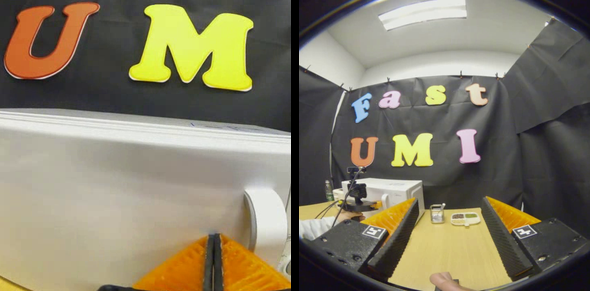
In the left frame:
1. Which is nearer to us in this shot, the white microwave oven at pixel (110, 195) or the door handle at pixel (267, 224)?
The door handle is closer.
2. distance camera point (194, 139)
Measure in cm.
Roughly 12.5 centimetres.
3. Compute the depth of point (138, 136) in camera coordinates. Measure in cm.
The depth is 12.8 centimetres.
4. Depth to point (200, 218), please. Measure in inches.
It's about 5.1 inches away.
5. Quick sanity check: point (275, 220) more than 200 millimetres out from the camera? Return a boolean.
False
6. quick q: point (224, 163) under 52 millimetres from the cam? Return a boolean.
False
